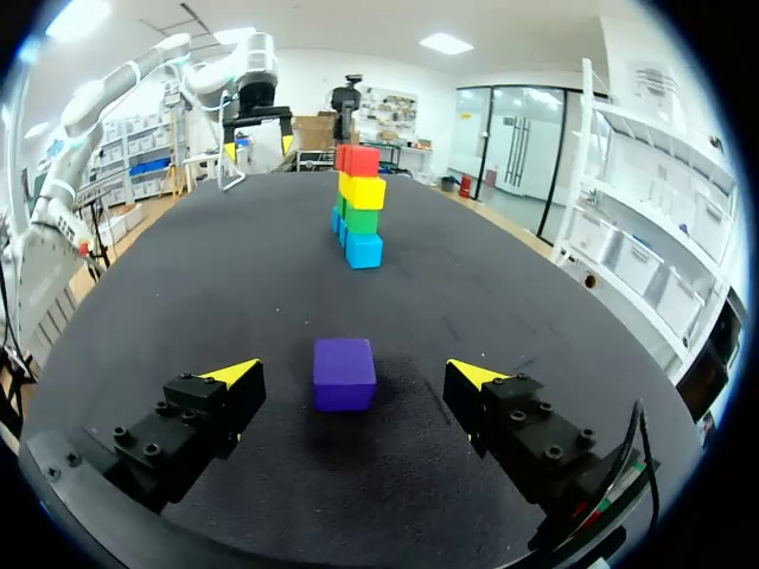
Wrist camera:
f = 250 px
Quick check: the yellow cube at (368,190) wider than 1 centimetre? (yes/no)

Yes

distance from camera to the purple cube at (344,362), in centimetres? Digits only.

11.9

